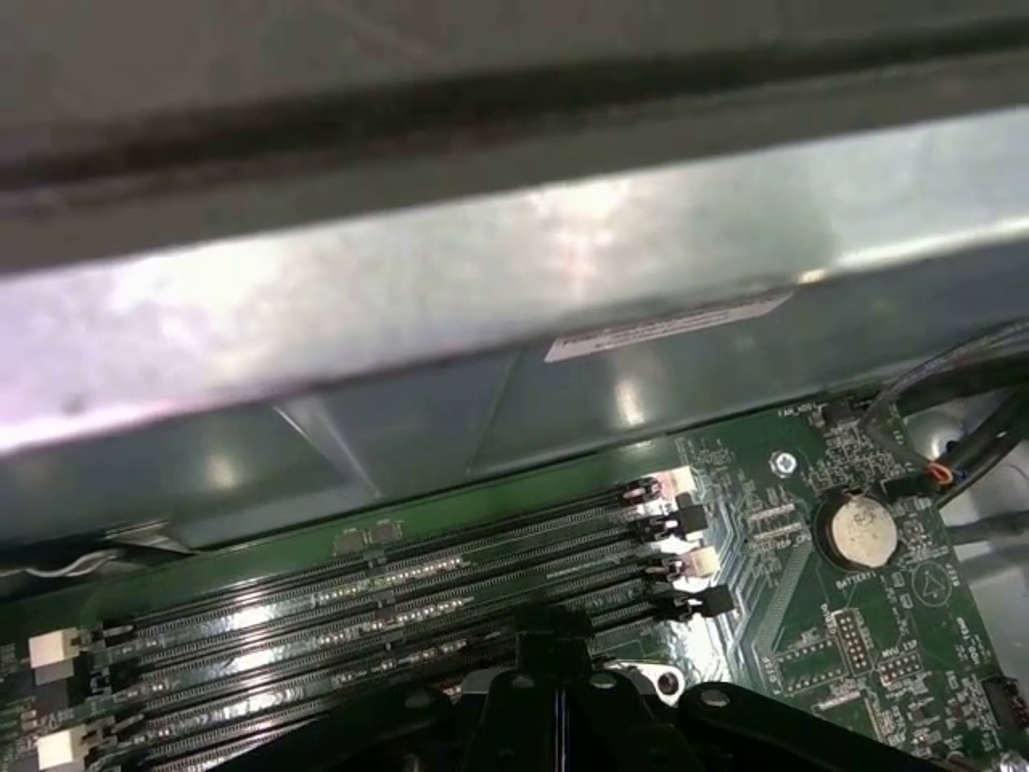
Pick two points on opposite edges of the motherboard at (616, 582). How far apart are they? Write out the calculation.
True size ≈ 24.3 cm
Edges: (80, 584), (961, 581)
Size in pixels = sqrt((961 - 80)^2 + (584 - 581)^2) = 881 px
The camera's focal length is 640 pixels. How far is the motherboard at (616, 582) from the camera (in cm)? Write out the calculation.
Distance from the camera = focal length * true size / size in pixels = 640 * 24.3 / 881 = 17.7 cm
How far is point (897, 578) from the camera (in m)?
0.184
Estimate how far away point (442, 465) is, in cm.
13.7
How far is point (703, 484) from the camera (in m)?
0.181
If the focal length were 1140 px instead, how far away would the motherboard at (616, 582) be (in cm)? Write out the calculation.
Distance from the camera = focal length * true size / size in pixels = 1140 * 24.3 / 881 = 31.4 cm
